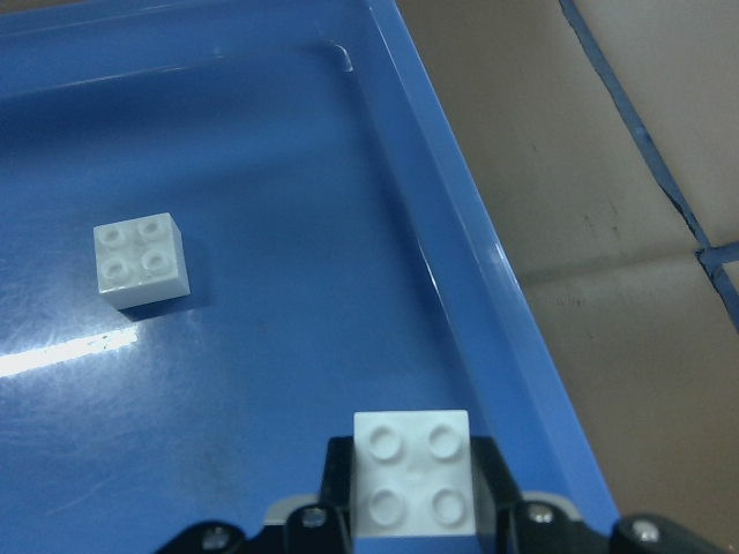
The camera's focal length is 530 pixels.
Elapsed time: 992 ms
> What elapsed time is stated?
992 ms
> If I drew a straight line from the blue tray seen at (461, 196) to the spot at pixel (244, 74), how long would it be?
approx. 141mm
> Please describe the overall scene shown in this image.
A black gripper at the bottom of the view holds a white block with round studs on top, above a blue tray. A similar white block rests inside the tray. To the right, a tiled floor or surface with dark lines between the tiles is visible.
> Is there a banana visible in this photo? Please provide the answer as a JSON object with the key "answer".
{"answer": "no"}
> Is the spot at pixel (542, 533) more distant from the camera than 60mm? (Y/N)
Y
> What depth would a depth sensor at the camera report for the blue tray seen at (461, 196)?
approx. 231mm
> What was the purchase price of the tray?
The photo cannot show that.
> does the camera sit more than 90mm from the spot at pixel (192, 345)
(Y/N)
Y
